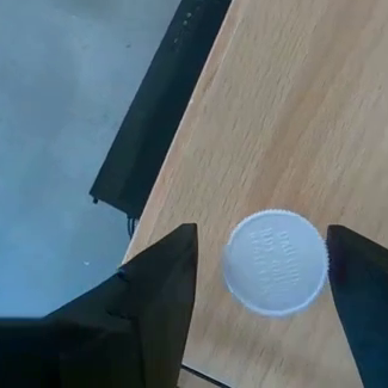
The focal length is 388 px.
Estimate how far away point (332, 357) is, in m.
0.149
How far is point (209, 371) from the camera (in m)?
0.154
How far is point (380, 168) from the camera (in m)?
0.149
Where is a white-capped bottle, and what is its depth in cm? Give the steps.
Position in the image: (276, 262)
Opposite edges: (276, 209), (276, 316)
Size in pixels = 316 - 209 = 107 px
Actual size ≈ 2.3 cm
Distance from the camera = focal length * actual size / size in pixels = 388 * 2.3 / 107 = 8.3 cm
